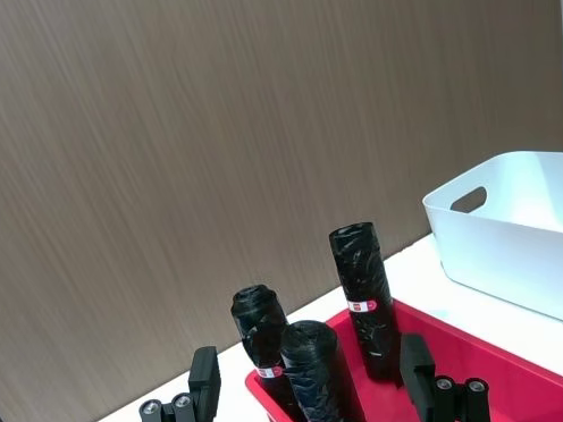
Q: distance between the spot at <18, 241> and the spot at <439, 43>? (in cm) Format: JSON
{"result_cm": 62.6}

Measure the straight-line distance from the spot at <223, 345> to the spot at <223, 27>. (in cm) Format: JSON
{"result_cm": 40.9}

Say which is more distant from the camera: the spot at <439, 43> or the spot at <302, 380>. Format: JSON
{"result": "spot at <439, 43>"}

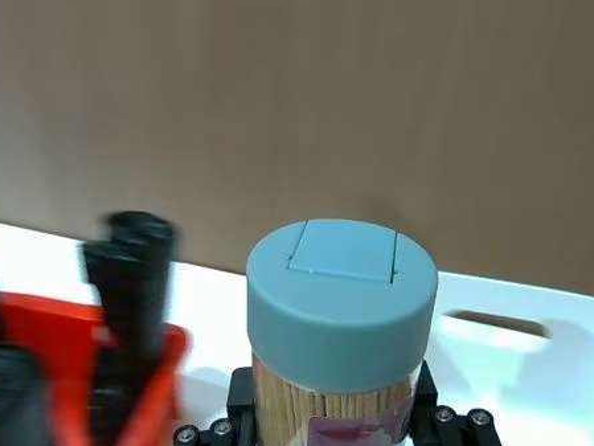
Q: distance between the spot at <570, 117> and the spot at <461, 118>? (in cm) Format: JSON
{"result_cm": 8.3}

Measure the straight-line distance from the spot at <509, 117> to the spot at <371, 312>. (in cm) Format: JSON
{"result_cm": 35.2}

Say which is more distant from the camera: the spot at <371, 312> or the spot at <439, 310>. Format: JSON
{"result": "spot at <439, 310>"}

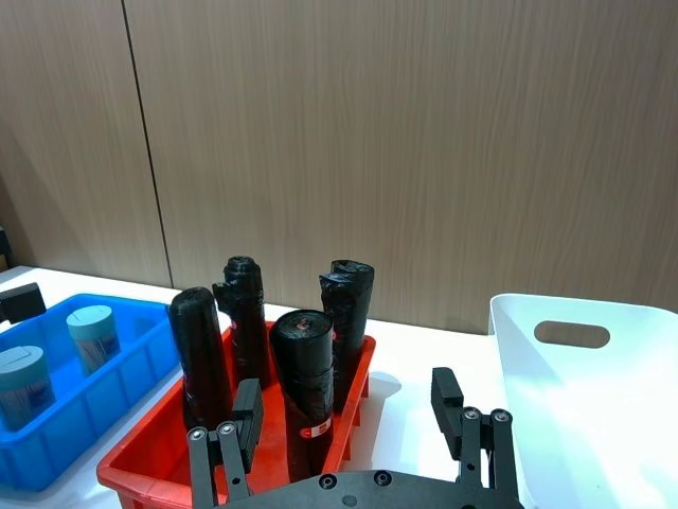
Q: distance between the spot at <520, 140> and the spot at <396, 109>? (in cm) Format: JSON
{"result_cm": 15.9}

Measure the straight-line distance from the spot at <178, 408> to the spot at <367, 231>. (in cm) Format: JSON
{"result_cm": 34.5}

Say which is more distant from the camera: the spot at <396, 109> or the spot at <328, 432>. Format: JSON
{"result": "spot at <396, 109>"}

